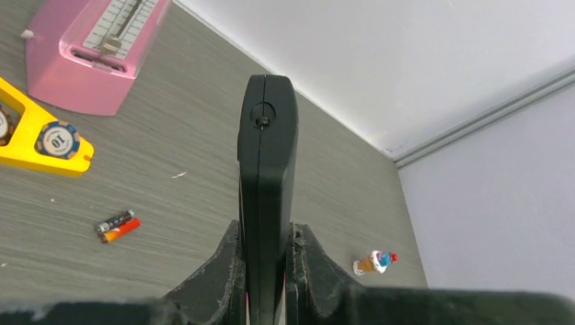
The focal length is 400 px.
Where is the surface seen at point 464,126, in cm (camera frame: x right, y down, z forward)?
(45.4, -9.2, 103.1)

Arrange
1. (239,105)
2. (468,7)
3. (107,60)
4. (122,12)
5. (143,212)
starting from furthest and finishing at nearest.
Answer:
(468,7)
(239,105)
(143,212)
(107,60)
(122,12)

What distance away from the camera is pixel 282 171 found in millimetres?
88

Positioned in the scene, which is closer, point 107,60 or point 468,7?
point 107,60

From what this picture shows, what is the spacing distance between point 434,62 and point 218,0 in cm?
47.1

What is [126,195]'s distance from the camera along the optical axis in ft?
1.412

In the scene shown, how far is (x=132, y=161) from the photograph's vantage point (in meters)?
0.457

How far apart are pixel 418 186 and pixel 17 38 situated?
935mm

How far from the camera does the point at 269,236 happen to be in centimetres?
9.9

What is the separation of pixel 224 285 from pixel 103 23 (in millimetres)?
366

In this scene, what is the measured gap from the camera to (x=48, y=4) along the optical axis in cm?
41.3

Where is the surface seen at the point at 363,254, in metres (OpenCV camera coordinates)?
(0.146, 0.178, 0.753)

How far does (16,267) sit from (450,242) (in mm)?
888

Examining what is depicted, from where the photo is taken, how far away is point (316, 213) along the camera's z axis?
0.696 m

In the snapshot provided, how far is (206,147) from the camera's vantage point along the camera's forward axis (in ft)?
1.846

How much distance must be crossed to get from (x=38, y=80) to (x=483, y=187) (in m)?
0.918

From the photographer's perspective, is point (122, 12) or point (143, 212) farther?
point (143, 212)

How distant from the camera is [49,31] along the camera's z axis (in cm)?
39.4

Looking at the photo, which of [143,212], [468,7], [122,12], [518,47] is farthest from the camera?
[518,47]

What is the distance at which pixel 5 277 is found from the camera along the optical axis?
1.018 feet

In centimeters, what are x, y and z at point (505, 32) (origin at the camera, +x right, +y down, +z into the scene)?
(44.1, -26.2, 82.0)

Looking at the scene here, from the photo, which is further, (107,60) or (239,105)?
(239,105)

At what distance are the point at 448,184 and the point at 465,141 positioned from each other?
0.393ft
